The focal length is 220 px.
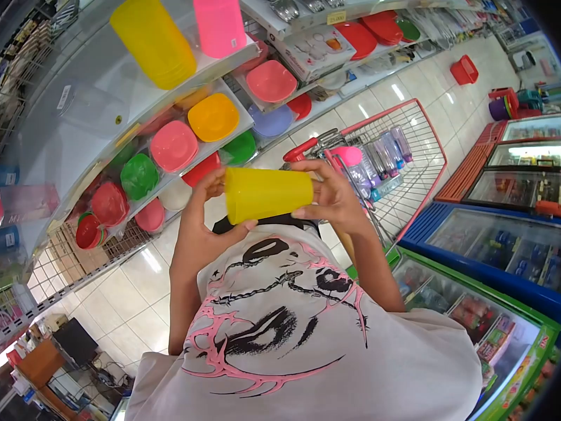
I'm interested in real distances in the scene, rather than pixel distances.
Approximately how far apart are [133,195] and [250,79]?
1.928 ft

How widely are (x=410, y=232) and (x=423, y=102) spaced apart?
1315 millimetres

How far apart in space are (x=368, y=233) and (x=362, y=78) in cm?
137.4

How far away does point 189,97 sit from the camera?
0.59 metres

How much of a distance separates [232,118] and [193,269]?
55.9cm

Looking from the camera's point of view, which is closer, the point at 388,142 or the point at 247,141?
the point at 388,142

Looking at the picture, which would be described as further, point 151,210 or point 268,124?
point 151,210

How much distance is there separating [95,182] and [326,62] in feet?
3.03

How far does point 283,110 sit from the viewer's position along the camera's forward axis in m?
1.05

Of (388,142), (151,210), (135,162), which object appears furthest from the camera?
(151,210)

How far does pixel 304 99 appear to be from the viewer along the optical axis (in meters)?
1.11

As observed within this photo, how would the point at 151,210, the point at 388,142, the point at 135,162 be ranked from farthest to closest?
the point at 151,210 → the point at 388,142 → the point at 135,162

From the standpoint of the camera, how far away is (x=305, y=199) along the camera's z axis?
30.7 cm

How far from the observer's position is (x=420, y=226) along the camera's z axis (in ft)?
4.20

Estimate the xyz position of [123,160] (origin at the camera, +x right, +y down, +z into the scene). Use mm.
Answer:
(-557, -181, 613)

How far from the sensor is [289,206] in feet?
1.01

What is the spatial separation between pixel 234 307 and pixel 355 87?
1477mm

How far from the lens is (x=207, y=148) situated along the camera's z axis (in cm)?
70.1

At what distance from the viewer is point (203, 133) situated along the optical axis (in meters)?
0.70

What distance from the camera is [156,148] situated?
609mm

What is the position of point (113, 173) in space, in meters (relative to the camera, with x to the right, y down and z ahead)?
(-0.603, -0.138, 0.605)

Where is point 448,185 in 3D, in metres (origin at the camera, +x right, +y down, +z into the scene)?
(1.530, -0.223, 1.510)
